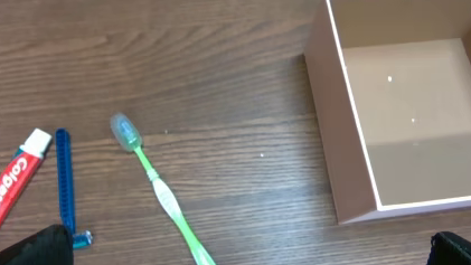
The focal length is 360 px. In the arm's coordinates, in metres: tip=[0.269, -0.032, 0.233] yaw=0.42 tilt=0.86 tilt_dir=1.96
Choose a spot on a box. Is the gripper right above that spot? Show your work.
Box: at (464, 124)
Going straight down, the gripper lands at: (240, 261)
Offset right in the picture ≈ 0.228 m
Offset up in the picture ≈ 0.131 m
Picture right, in the arm's axes = (cos(yaw), sin(yaw)) = (cos(0.42), sin(0.42)) = (0.913, 0.408)
Picture up, in the arm's axes = (-sin(yaw), cos(yaw)) = (-0.408, 0.913)
Move = offset right × picture right + offset up × picture up = 0.228 × (0.913, 0.408) + 0.131 × (-0.408, 0.913) = (0.155, 0.213) m
Target = tip + move = (0.269, -0.032) + (0.155, 0.213) = (0.424, 0.181) m
Distance to move = √(0.155² + 0.213²) = 0.263 m
Lined up (within 0.02 m)? 0.263 ≥ 0.02, so no
